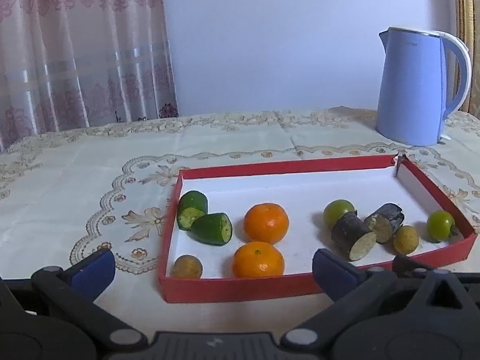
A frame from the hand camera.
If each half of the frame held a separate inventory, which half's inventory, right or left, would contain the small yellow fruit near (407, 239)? right
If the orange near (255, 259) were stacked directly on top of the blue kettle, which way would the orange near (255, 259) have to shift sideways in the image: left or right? right
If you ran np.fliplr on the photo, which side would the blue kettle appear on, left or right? left
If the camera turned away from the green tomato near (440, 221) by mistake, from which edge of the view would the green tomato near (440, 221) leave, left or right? right
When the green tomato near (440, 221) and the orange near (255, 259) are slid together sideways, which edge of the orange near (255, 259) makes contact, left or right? right
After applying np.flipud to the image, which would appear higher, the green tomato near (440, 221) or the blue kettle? the green tomato
